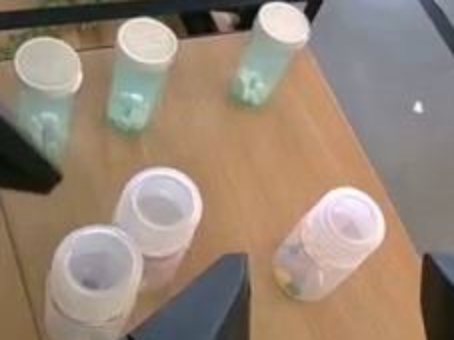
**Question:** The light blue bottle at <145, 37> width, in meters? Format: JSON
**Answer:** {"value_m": 0.024}

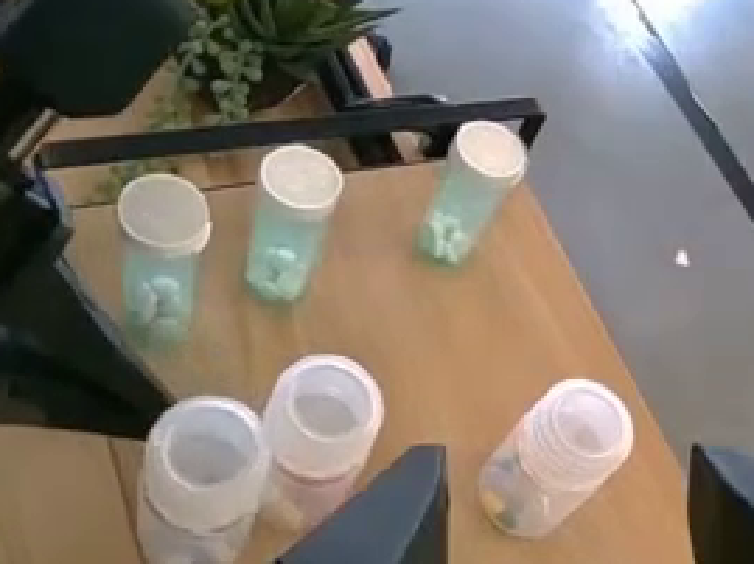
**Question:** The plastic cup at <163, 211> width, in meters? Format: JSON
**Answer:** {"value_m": 0.022}

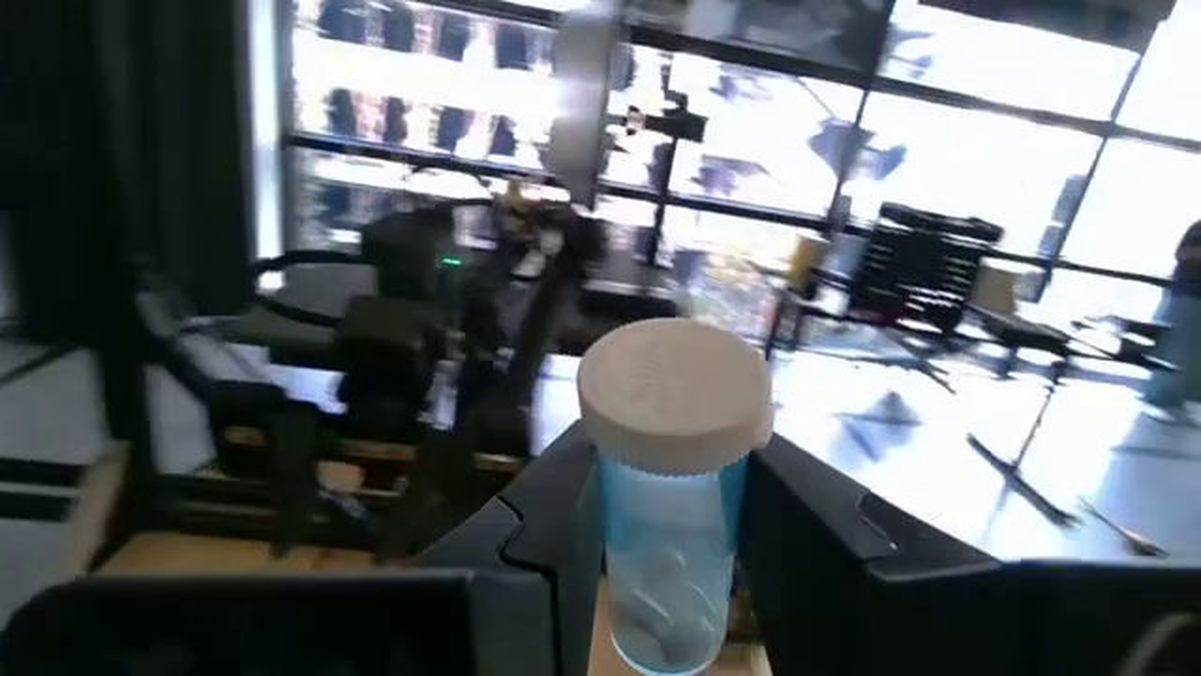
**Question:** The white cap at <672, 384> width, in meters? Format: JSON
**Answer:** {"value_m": 0.026}

